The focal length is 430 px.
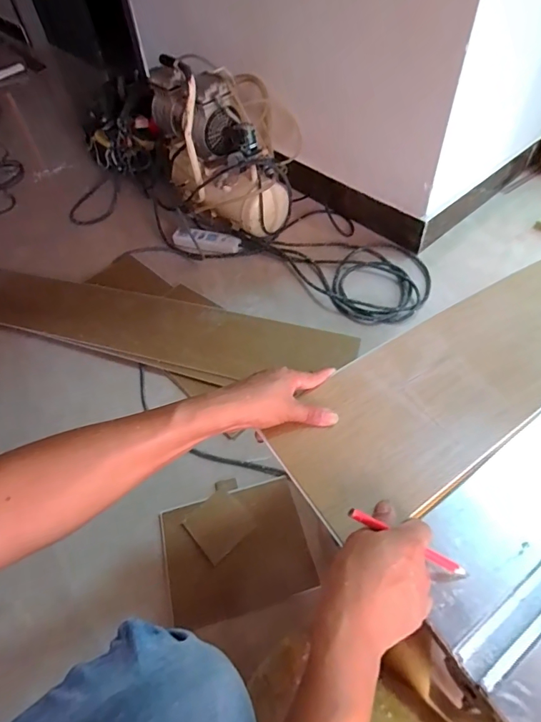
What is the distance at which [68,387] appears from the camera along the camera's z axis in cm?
95.4

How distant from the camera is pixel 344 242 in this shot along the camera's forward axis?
3.777 feet

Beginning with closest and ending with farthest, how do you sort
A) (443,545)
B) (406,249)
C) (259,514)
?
(443,545) → (259,514) → (406,249)

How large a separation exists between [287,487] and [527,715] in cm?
43.3

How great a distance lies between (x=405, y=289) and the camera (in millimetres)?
1037

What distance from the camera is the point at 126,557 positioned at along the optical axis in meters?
0.763

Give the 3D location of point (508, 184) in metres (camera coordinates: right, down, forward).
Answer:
(0.705, -0.527, 1.250)

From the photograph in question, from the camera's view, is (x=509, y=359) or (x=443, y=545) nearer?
(x=443, y=545)

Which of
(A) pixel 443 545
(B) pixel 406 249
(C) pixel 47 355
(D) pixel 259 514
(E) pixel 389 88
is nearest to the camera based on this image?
(A) pixel 443 545

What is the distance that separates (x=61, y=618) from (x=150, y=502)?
0.208 metres

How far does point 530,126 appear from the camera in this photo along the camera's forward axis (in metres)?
1.170

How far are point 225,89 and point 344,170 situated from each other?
0.376m

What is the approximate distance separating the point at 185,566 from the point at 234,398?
43.1 cm

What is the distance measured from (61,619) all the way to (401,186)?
3.661 ft

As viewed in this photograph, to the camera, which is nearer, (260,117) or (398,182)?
(398,182)

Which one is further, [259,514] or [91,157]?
[91,157]

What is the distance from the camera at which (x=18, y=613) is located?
70.3 cm

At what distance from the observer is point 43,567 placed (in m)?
0.743

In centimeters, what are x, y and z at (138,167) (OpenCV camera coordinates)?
(-43.9, -64.3, 136.0)

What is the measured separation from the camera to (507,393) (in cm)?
54.7

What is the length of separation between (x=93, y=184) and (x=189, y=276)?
61.9 centimetres

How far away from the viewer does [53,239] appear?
4.092 ft

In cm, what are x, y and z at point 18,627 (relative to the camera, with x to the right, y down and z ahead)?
(-39.0, 40.8, 69.1)
